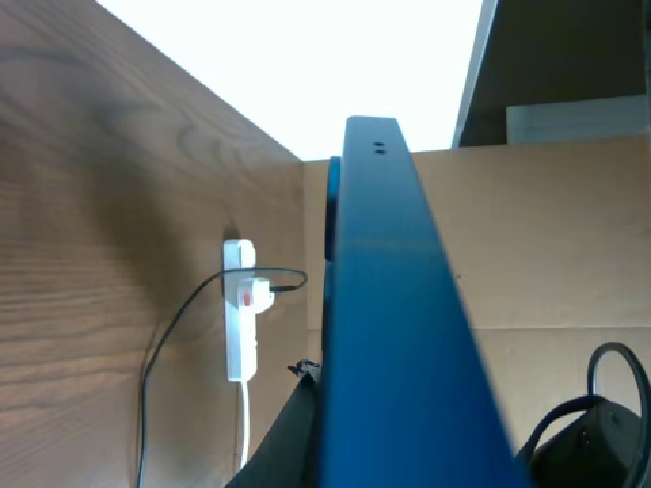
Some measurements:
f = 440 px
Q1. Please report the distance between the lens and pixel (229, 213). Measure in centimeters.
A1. 67.6 cm from the camera.

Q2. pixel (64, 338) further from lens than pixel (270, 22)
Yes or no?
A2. no

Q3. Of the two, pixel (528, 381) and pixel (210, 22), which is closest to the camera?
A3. Pixel (210, 22) is the nearer one.

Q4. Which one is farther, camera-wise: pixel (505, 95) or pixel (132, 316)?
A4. The farther one is pixel (505, 95).

